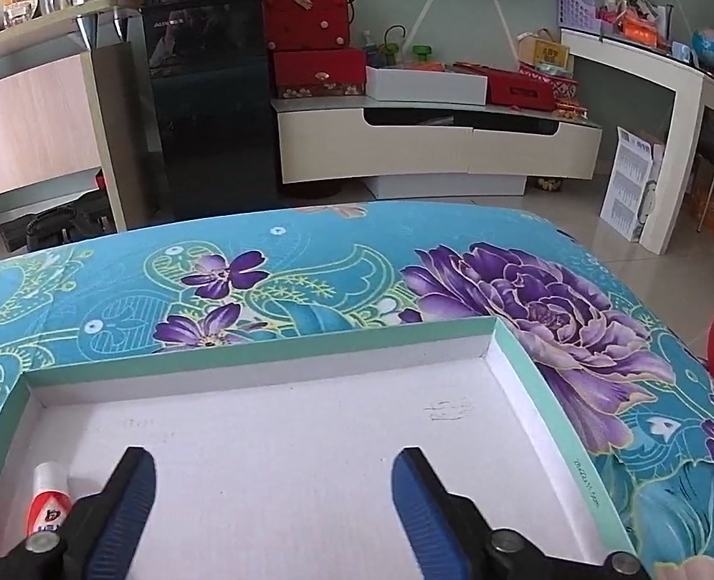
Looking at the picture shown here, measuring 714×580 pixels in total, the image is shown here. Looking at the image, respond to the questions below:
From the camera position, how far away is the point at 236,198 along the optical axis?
4.159 feet

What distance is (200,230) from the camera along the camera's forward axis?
385mm

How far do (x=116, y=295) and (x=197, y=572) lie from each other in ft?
0.751

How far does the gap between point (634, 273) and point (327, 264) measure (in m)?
1.377

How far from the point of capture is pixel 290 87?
1.321 m

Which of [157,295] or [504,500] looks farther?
[157,295]

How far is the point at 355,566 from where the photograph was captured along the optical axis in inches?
6.25

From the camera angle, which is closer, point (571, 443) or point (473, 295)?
point (571, 443)

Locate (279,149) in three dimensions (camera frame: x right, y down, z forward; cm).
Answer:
(-21.5, -42.2, 125.1)

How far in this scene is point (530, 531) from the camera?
6.81 inches

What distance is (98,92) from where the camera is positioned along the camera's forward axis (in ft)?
2.472

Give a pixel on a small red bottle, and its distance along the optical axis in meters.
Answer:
(51,494), 0.152 meters

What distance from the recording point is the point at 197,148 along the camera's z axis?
3.778ft

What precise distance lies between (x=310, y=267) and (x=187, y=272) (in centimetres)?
9.8

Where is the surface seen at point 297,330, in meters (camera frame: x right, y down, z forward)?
(-0.039, 0.026, 0.286)

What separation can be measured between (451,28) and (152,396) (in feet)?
5.905

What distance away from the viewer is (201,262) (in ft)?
1.121

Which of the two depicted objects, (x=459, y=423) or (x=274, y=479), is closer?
(x=274, y=479)
